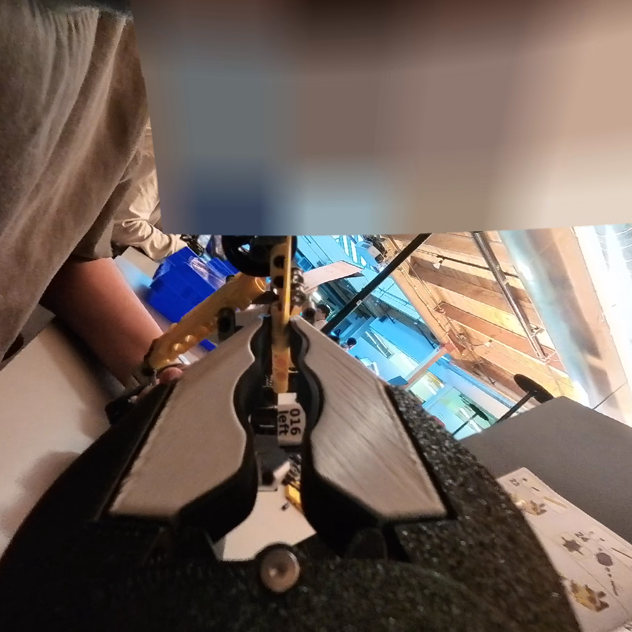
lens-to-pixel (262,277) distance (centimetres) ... 15.9
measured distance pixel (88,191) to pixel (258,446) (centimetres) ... 20.4
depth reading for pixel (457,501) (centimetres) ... 6.5
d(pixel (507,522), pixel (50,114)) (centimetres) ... 20.4
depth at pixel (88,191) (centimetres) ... 22.7
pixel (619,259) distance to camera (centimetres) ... 254.2
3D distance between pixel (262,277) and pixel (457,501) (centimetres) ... 12.0
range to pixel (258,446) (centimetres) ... 21.1
